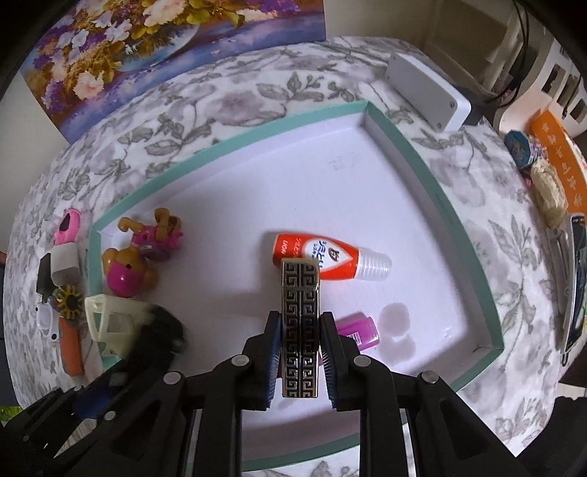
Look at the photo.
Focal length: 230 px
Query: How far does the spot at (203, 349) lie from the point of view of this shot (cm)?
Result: 14.4 centimetres
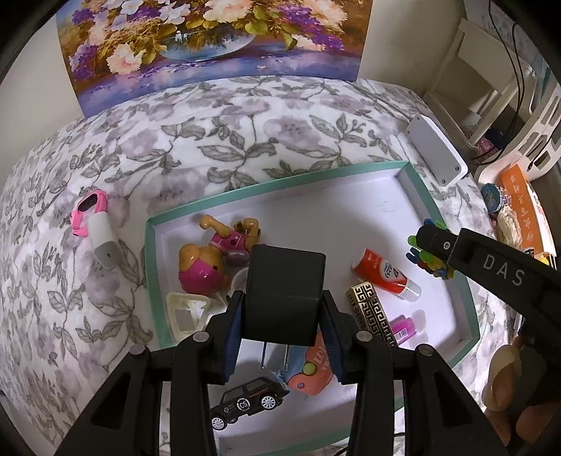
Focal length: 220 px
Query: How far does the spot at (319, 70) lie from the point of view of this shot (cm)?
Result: 29.9 centimetres
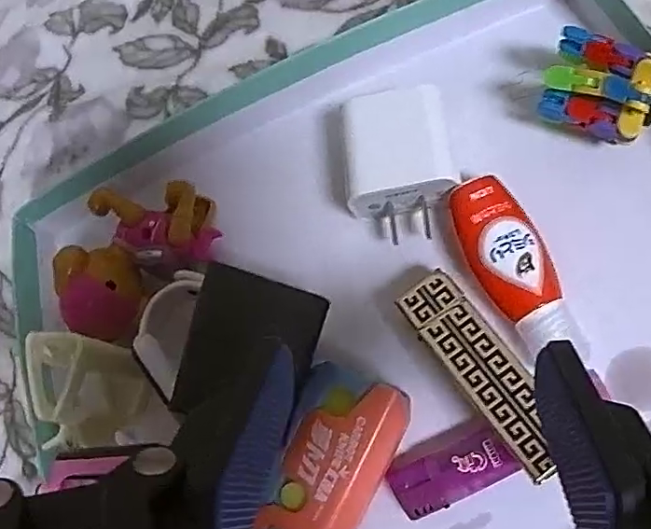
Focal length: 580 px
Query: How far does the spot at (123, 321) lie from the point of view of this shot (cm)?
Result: 21.8 centimetres
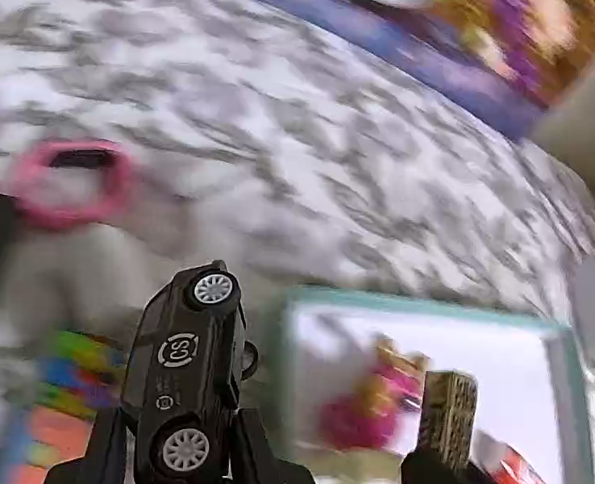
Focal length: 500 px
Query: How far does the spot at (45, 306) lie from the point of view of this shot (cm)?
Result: 20.9 centimetres
